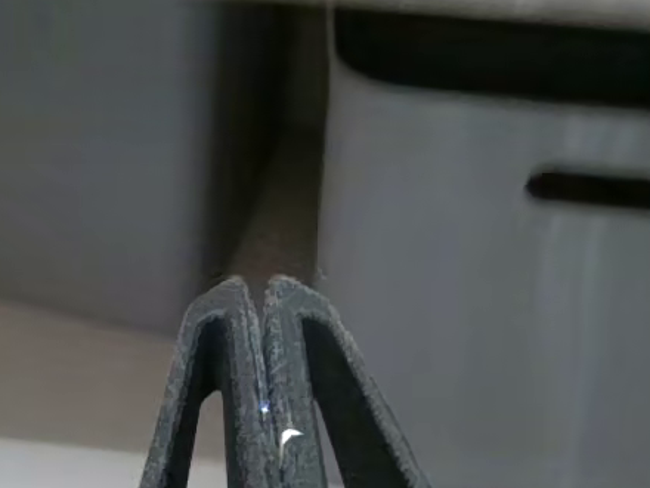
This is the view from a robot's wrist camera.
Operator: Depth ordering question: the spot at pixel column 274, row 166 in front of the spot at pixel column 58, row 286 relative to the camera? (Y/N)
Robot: N
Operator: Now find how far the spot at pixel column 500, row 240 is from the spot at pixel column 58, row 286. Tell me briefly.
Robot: Around 347 millimeters, point to point.
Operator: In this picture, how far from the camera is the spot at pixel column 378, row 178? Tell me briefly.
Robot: Its depth is about 434 millimeters.
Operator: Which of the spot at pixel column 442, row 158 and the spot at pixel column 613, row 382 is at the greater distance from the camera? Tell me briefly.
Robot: The farther one is the spot at pixel column 613, row 382.
